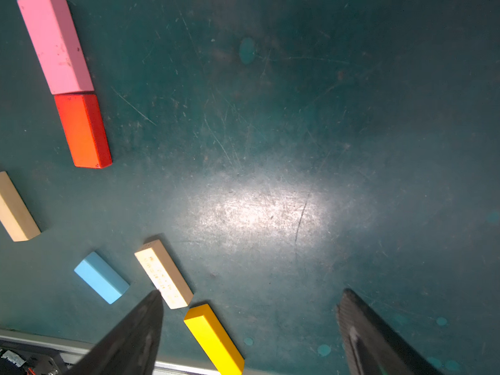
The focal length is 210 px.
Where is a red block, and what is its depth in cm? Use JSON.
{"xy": [77, 107], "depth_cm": 17.5}
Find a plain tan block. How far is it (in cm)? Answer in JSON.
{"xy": [155, 259], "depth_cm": 21.8}
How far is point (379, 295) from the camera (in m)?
0.20
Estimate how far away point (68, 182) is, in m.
0.22
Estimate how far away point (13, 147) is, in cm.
22.3
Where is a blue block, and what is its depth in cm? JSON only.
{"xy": [92, 270], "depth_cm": 24.4}
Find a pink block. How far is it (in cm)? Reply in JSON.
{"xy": [46, 14], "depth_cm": 15.3}
